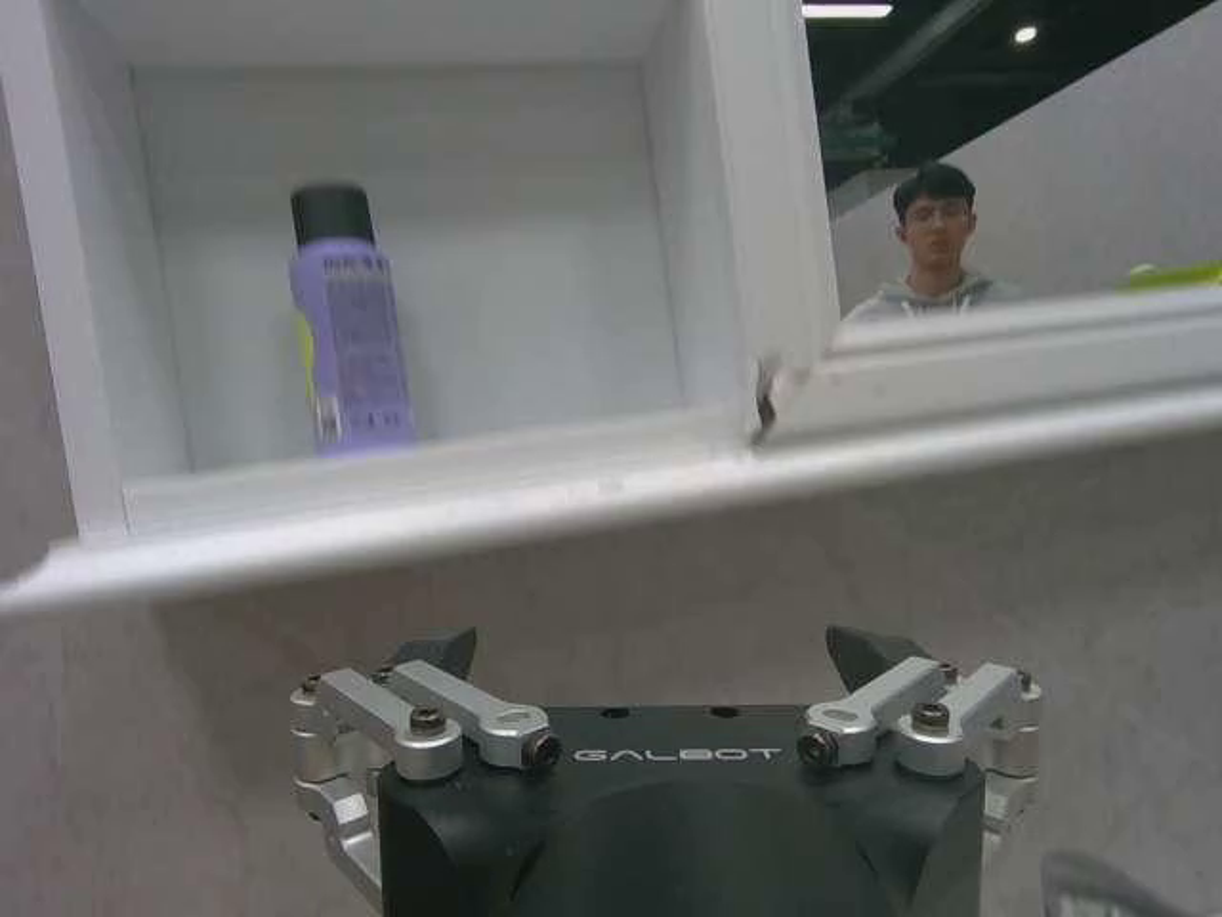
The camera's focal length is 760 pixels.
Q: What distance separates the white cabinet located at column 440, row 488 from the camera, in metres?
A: 0.304 metres
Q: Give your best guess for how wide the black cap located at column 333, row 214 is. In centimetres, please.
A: 3.2 centimetres
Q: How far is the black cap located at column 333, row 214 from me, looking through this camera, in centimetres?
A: 33.1 centimetres
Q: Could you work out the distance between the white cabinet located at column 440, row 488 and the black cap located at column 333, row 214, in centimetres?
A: 13.4 centimetres
